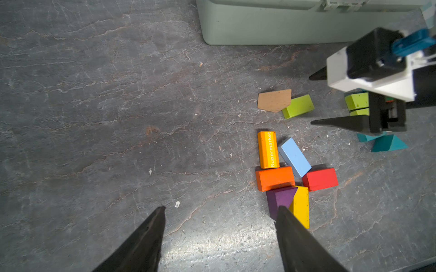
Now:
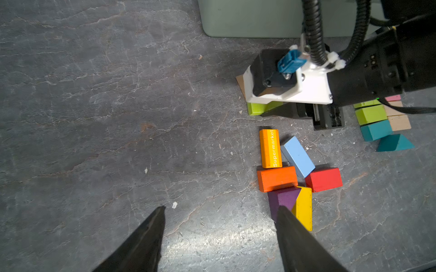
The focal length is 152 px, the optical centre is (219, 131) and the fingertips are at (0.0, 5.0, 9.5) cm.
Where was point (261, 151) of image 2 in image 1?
[259, 152]
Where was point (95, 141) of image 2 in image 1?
[102, 144]
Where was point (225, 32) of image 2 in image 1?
[225, 40]
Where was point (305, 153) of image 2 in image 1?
[302, 154]
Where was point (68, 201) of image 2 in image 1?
[78, 200]
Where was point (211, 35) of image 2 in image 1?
[211, 43]
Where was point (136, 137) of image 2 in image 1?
[141, 140]
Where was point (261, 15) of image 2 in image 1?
[257, 24]
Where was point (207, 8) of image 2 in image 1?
[207, 20]
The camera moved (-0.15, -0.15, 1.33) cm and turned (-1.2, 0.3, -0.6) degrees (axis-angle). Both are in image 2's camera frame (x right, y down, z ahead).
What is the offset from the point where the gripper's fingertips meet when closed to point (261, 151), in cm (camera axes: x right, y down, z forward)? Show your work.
Match in image 1: (259, 152)
Lens distortion: small
Without the rotation = (259, 152) rotated by (1.2, -0.3, 0.6) degrees = (258, 149)
Parallax in x = 258 - 261 = -3 px, too small to triangulate
Estimated depth ≈ 24.9 cm
Right of the camera ≈ 6.8 cm
Down from the camera ≈ 3.0 cm
Offset = (right, down, depth) - fingertips = (6.8, 3.0, 24.9) - (0.0, 5.0, 9.5) = (6.8, -2.0, 15.4) cm
Between the fingers? no
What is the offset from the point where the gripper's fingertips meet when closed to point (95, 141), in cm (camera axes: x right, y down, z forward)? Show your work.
Match in image 1: (102, 144)
Lens distortion: small
Without the rotation = (102, 144) rotated by (1.2, -0.3, 0.6) degrees = (101, 140)
Parallax in x = 101 - 95 = 6 px, too small to triangulate
Estimated depth ≈ 20.5 cm
Right of the camera ≈ -16.9 cm
Down from the camera ≈ 1.2 cm
Offset = (right, down, depth) - fingertips = (-16.9, 1.2, 20.5) - (0.0, 5.0, 9.5) = (-16.9, -3.8, 11.0) cm
Between the fingers? no
